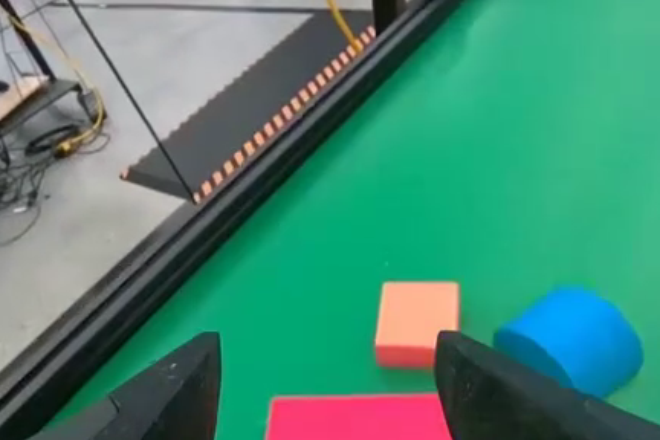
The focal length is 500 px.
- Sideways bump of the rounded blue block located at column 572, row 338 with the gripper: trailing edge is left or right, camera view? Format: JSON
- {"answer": "left"}
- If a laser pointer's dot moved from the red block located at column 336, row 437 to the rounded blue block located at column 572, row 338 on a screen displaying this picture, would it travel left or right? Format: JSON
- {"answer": "right"}
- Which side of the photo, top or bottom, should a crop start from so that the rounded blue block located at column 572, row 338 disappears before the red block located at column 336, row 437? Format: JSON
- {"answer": "top"}
